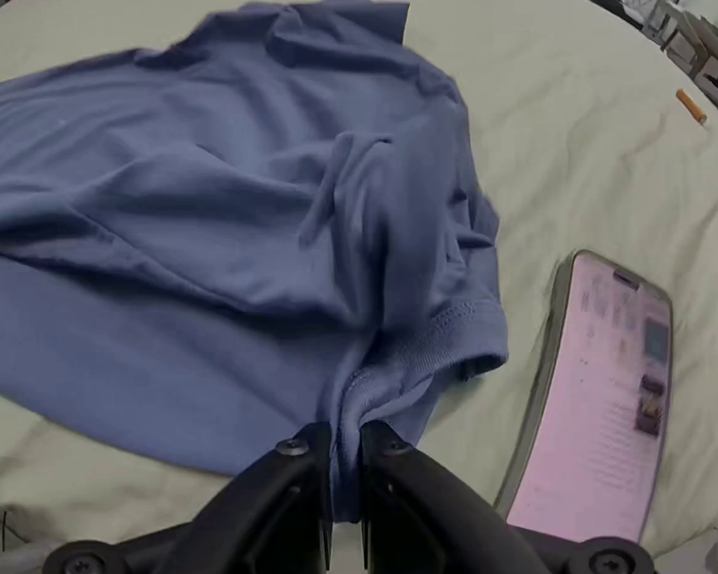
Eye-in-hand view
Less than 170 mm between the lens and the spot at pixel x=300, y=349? Yes
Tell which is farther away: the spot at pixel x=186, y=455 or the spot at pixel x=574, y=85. That's the spot at pixel x=574, y=85.
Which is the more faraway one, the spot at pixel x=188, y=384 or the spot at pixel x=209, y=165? The farther one is the spot at pixel x=209, y=165.
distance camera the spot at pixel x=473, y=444 The camera is 130 mm from the spot at pixel x=473, y=444.
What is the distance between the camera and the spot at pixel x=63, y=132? About 139 mm.
